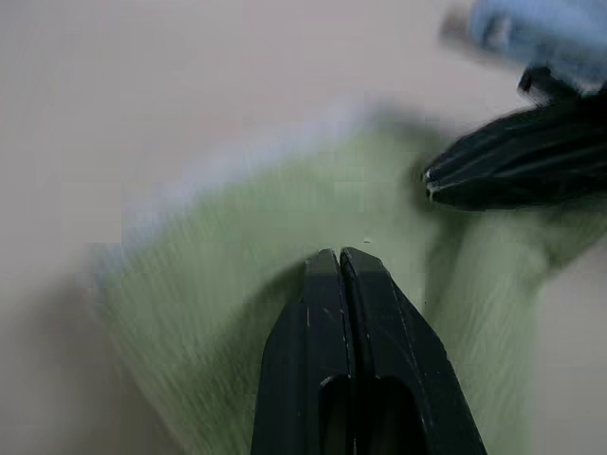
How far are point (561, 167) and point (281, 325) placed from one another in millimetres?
120

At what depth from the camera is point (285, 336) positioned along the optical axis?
6.5 cm

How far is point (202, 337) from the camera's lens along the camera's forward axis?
0.08 metres

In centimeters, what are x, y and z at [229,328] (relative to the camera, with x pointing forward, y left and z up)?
(8.6, 1.7, -2.3)

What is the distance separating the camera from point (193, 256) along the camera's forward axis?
0.316 feet

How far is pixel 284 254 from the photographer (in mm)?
105

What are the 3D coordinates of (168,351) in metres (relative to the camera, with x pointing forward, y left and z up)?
(0.081, 0.030, -0.027)

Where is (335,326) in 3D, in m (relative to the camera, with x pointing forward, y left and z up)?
(0.066, -0.005, -0.017)

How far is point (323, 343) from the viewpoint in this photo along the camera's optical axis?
62mm

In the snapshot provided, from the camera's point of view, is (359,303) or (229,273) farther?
(229,273)

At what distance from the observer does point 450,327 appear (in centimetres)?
9.7

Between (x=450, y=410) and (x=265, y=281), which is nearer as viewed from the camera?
(x=450, y=410)

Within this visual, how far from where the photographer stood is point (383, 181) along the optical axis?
142 millimetres

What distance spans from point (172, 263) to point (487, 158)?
0.11 metres

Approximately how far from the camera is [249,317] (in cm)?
8.9

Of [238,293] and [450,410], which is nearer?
[450,410]

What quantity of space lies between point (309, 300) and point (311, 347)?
0.01 m

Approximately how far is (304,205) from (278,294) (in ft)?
0.12

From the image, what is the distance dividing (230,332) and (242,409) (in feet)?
0.06

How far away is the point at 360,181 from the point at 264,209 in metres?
0.04

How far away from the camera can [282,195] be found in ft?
0.40
